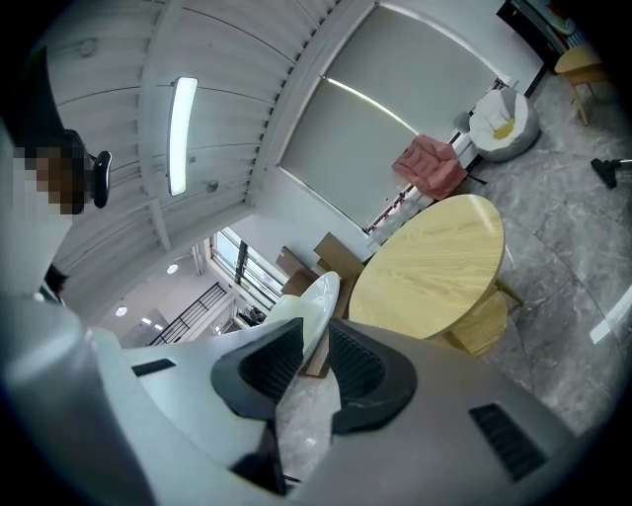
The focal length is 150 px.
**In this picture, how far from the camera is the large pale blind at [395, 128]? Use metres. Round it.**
1.5 m

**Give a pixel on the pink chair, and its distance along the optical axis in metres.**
[432, 163], 1.4 m

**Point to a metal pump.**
I can't spot any metal pump.

